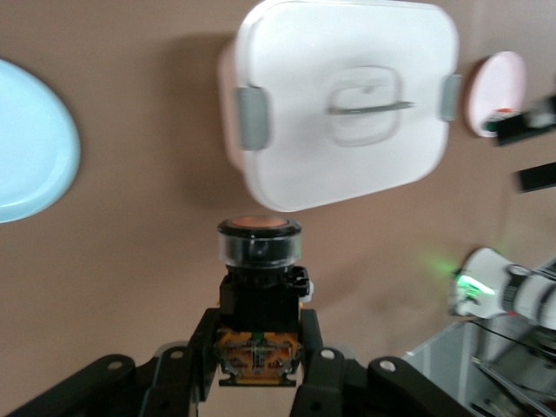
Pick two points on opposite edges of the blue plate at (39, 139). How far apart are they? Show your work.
True span ~ 15.1 cm
Edge pixels: (39, 81), (39, 210)
Span in the image = 210 - 81 = 129 px
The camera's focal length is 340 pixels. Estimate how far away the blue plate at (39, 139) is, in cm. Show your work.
Distance = focal length * true span / span in the image = 340 * 15.1 / 129 = 39.8 cm
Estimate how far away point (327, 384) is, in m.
0.097
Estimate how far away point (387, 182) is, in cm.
49.1
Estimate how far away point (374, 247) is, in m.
0.748
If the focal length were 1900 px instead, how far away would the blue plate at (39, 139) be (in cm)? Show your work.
Distance = focal length * true span / span in the image = 1900 * 15.1 / 129 = 222.4 cm
